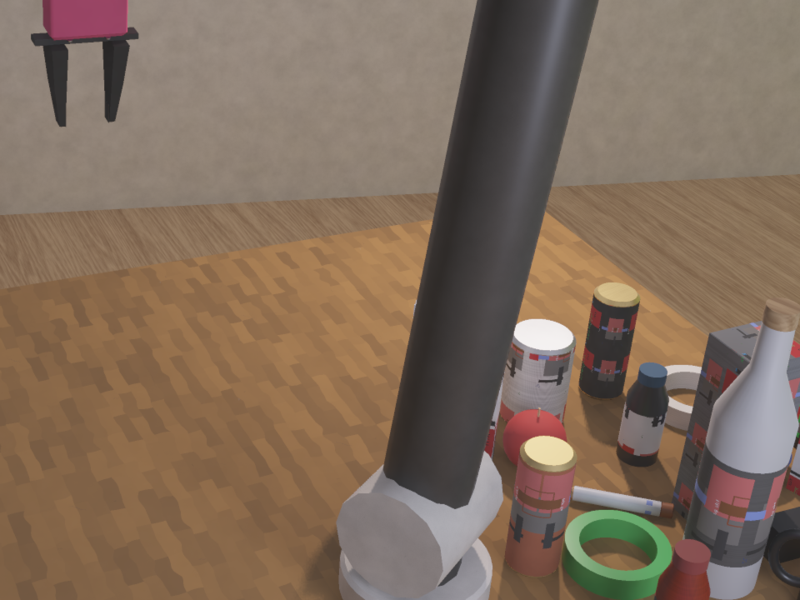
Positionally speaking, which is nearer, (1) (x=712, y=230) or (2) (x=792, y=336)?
(2) (x=792, y=336)

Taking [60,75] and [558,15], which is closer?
[558,15]

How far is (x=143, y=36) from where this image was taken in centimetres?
354.8

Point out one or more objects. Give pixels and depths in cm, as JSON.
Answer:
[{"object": "bottle", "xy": [643, 417], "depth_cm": 134.4}]

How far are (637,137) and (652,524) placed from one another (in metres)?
3.036

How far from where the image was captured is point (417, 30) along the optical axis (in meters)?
3.756

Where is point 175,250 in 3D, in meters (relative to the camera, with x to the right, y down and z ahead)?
(-0.637, -0.141, 3.583)

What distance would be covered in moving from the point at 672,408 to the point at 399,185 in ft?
8.608

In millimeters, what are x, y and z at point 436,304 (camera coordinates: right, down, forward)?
(28, 4, 987)

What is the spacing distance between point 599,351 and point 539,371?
0.113 m

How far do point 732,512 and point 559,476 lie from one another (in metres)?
0.162

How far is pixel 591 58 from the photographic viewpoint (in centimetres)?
395.6

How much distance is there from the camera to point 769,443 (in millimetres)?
1111

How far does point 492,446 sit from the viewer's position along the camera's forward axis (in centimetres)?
133.4

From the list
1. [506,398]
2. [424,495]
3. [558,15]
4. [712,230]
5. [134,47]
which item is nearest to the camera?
[558,15]

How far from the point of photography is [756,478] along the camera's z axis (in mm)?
1130

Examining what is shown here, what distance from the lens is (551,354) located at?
136.2cm

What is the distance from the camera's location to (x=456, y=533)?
3.570 ft
